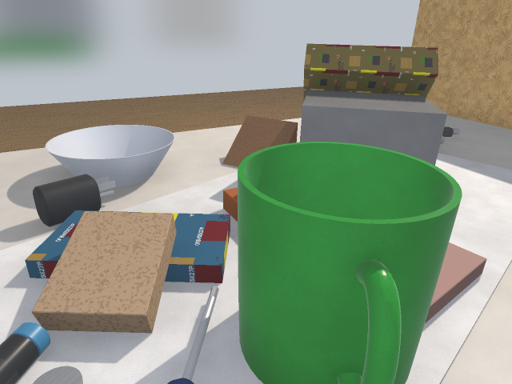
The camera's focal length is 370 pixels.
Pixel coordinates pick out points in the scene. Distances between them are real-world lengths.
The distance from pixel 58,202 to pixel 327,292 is 10.1 inches.
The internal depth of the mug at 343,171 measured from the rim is 3.8 inches.
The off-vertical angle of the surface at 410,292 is 0°.
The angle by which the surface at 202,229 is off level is 0°.
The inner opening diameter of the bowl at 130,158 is 5.3 inches.
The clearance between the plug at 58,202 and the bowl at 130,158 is 0.5 inches.
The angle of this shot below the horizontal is 24°.
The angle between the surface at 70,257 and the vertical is 72°.
